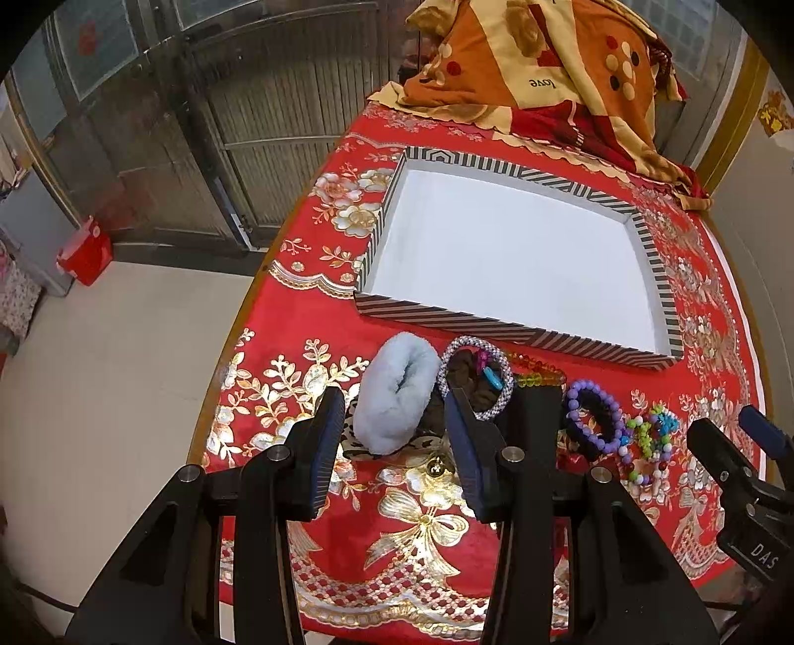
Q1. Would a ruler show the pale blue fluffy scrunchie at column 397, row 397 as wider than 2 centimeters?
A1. Yes.

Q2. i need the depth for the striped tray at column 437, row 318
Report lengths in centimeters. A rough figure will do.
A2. 24 centimeters.

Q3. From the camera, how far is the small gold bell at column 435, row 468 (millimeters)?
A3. 199 millimeters.

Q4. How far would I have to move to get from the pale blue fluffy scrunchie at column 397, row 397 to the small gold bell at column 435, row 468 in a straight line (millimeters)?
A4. 75 millimeters.

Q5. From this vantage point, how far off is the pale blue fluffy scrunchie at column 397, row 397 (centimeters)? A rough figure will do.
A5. 17 centimeters.

